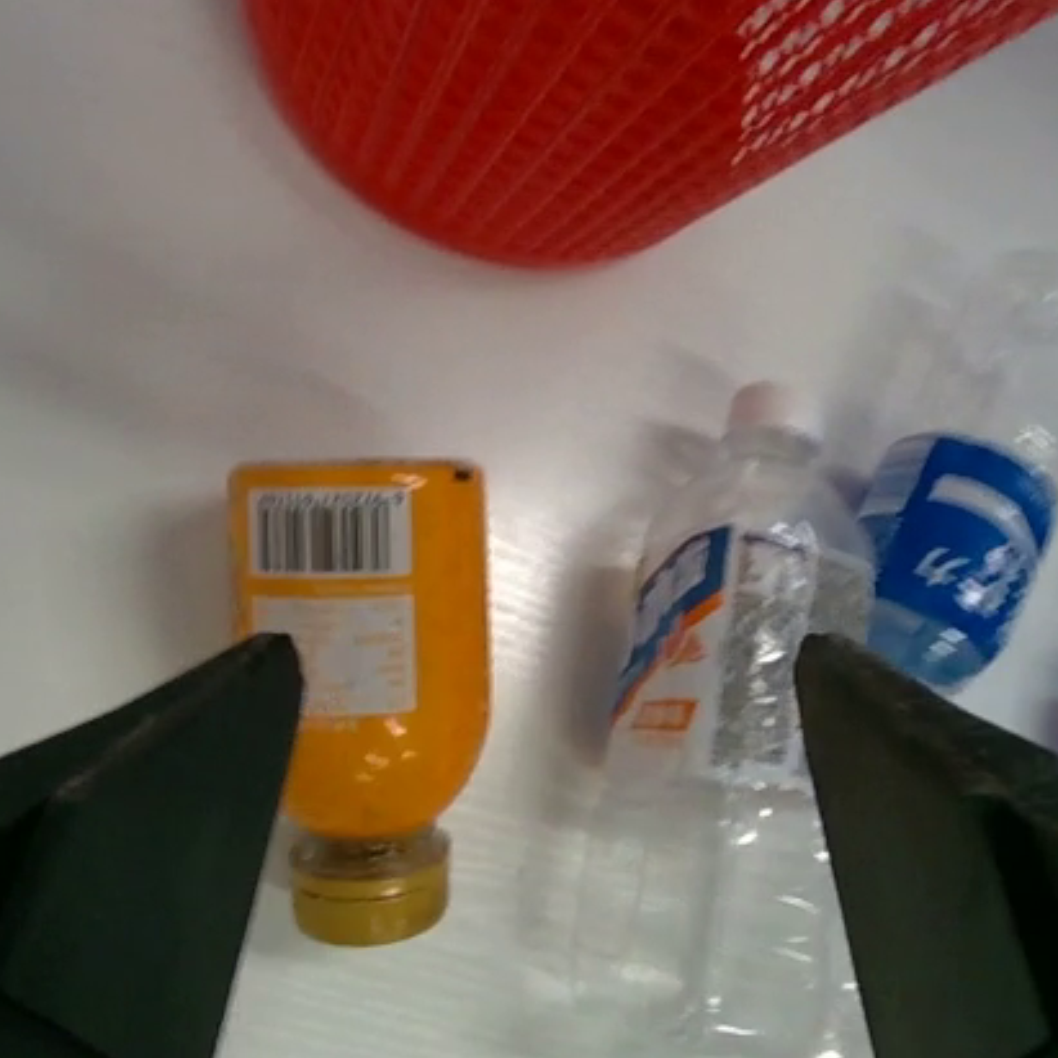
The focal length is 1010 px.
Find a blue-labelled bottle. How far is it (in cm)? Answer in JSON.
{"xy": [964, 500], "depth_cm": 32.8}
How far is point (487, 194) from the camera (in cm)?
28.5
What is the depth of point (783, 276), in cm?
38.8
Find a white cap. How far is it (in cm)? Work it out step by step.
Location: (768, 405)
Edges: (731, 404), (823, 415)
Apparent size = sqrt((823 - 731)^2 + (415 - 404)^2) = 93 px
True size: about 3.0 cm
Depth = focal length * true size / apparent size = 1010 * 3.0 / 93 = 32.6 cm
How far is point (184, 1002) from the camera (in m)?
0.110
